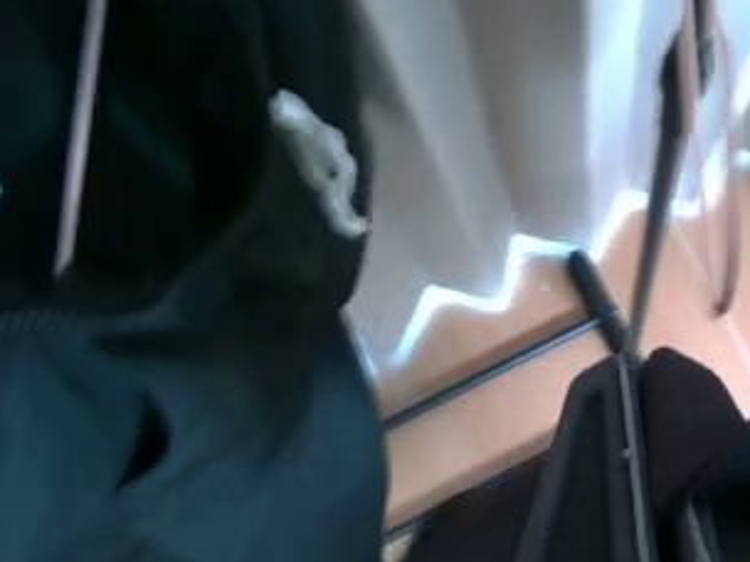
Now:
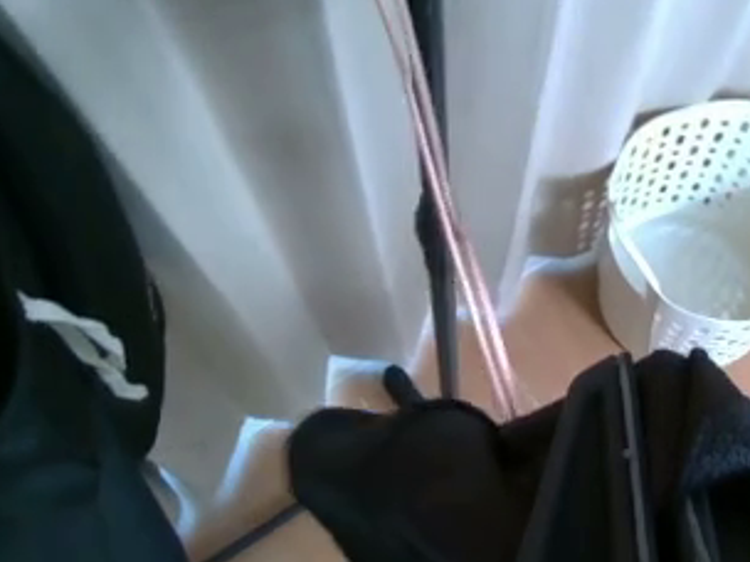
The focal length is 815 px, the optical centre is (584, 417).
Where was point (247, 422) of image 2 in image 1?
[429, 290]
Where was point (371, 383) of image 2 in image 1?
[554, 266]
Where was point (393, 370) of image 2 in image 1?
[578, 255]
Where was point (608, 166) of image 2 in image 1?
out of view
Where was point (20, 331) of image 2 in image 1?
[268, 129]
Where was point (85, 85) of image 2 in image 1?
out of view
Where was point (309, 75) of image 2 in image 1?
out of view
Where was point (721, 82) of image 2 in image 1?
out of view
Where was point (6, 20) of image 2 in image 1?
out of view
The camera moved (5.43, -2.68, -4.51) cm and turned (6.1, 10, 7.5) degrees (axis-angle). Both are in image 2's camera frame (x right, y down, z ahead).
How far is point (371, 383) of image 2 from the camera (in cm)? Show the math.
In image 1: (554, 266)
Lens distortion: small
Without the rotation = (554, 266) rotated by (-6.1, -10, -7.5) degrees = (397, 366)
Shift in x = 397 - 371 = 26 px
Pixels from centre = 397 - 584 = -187 px
Depth = (focal length * move right - pixels from centre * move ahead) / shift = (815 * 5.43 - (-187) * (-4.51)) / 26 = (4425.45 - 843.37) / 26 = 3582.08 / 26 = 137.8 cm
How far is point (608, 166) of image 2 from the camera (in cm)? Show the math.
In image 1: out of view, so can't triangulate
Estimated depth ~ 124.8 cm
